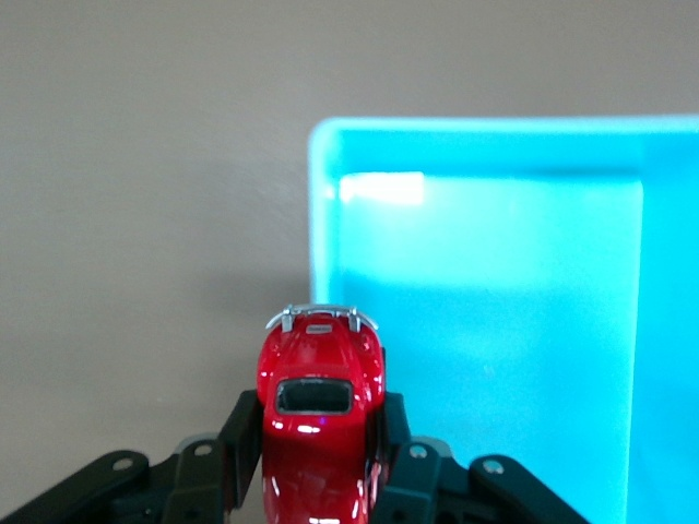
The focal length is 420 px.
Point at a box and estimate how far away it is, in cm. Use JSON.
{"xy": [321, 206], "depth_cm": 21.7}
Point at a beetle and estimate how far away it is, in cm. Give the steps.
Location: (319, 419)
Opposite edges: (262, 417), (383, 413)
Size in pixels = √((383 − 262)² + (417 − 413)²) = 121 px
True size ≈ 3.9 cm
Distance from the camera = focal length × true size / size in pixels = 420 × 3.9 / 121 = 13.5 cm
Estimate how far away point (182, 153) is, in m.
0.306
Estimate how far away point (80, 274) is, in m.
0.313
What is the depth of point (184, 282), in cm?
31.3
